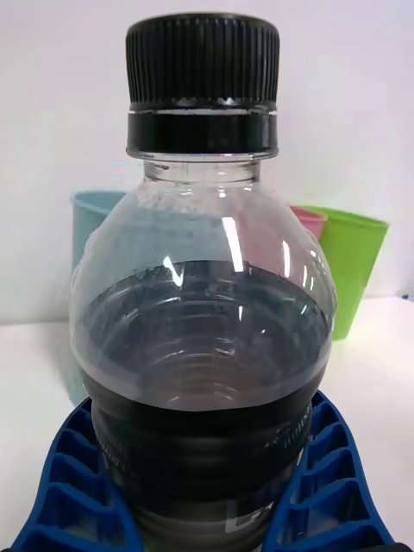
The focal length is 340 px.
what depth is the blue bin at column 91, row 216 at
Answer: Maybe 285 mm.
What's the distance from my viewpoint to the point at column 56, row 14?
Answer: Roughly 390 mm.
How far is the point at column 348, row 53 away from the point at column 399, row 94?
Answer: It comes to 169 mm.
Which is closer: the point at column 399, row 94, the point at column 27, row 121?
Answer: That would be the point at column 27, row 121.
